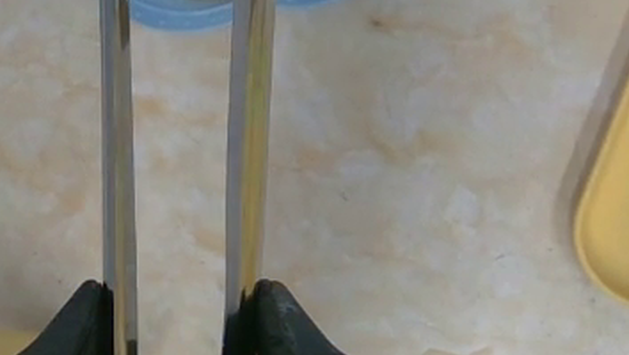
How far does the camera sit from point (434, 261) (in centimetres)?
37.1

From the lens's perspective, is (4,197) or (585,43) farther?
(4,197)

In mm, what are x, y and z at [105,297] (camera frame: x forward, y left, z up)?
(129, 36, -21)

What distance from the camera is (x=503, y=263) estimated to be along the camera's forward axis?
1.210 ft

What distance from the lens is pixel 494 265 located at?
369mm

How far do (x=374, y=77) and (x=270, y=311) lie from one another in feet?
0.852

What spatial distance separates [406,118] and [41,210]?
0.191m

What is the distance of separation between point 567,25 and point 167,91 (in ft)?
0.614

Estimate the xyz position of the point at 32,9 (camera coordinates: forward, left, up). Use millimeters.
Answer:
(390, 149, 89)

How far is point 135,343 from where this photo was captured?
0.373 meters

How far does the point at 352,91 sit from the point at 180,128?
8.6 cm

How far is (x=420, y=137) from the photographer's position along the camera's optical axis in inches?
14.68

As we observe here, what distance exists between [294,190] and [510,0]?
0.131m

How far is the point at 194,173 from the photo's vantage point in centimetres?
38.2

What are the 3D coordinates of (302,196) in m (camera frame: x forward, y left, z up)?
(0.377, 0.007, -0.009)

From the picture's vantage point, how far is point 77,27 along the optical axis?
388 millimetres

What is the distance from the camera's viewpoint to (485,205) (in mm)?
370

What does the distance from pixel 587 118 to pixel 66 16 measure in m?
0.256

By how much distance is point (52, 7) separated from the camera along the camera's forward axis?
1.277 ft
